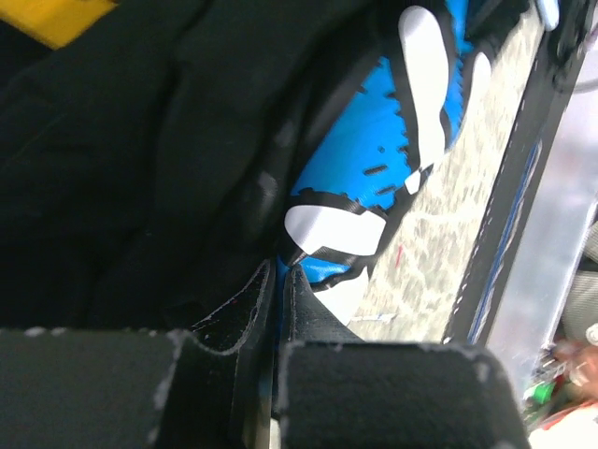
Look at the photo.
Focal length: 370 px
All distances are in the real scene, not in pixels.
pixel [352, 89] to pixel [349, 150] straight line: 2.3 cm
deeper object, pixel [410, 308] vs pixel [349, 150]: pixel [410, 308]
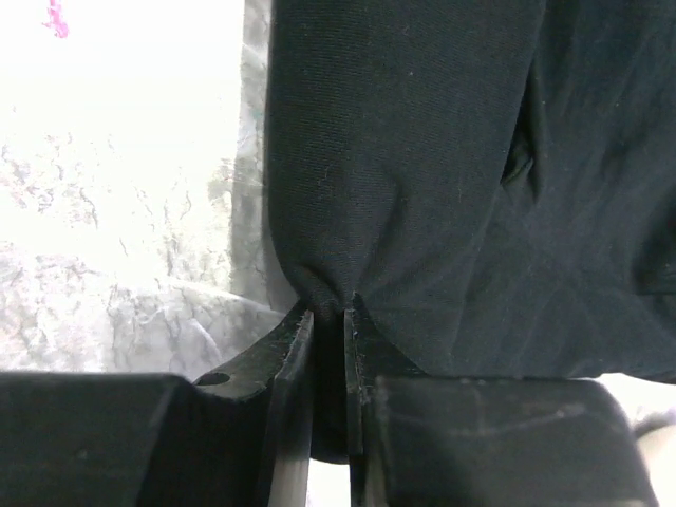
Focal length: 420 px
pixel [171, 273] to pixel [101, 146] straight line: 4.3 cm
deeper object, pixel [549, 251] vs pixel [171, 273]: pixel [549, 251]
